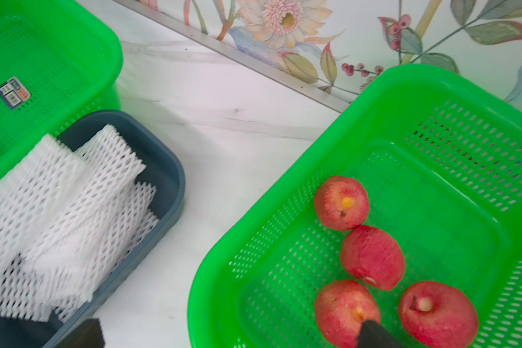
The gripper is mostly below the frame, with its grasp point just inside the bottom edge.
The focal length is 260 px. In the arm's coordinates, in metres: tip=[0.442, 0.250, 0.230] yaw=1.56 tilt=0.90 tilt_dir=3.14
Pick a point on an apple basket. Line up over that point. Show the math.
Apple basket: at (492, 200)
Where the gripper would land: (230, 328)
Error right in the picture ≈ 0.312 m
Error up in the picture ≈ 0.129 m
Picture right, in the arm's axes = (cos(yaw), sin(yaw)) = (cos(1.56), sin(1.56)) = (0.011, 1.000)
Picture up, in the arm's axes = (-sin(yaw), cos(yaw)) = (-1.000, 0.011)
Move = error right × picture right + error up × picture up = 0.312 × (0.011, 1.000) + 0.129 × (-1.000, 0.011) = (-0.126, 0.313) m
Target = tip + move = (0.442, 0.250) + (-0.126, 0.313) = (0.316, 0.563) m
Length of the move = √((-0.126)² + 0.313²) = 0.337 m
Lined up already (within 0.02 m)? 0.337 ≥ 0.02, so no
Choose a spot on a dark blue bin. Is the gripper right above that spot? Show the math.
Dark blue bin: at (8, 344)
Where the gripper would land: (230, 328)
Error right in the picture ≈ -0.211 m
Error up in the picture ≈ -0.015 m
Picture right, in the arm's axes = (cos(yaw), sin(yaw)) = (cos(1.56), sin(1.56)) = (0.011, 1.000)
Picture up, in the arm's axes = (-sin(yaw), cos(yaw)) = (-1.000, 0.011)
Move = error right × picture right + error up × picture up = -0.211 × (0.011, 1.000) + (-0.015) × (-1.000, 0.011) = (0.013, -0.211) m
Target = tip + move = (0.442, 0.250) + (0.013, -0.211) = (0.455, 0.039) m
Length of the move = √(0.013² + (-0.211)²) = 0.211 m
Lined up (within 0.02 m)? 0.211 ≥ 0.02, so no
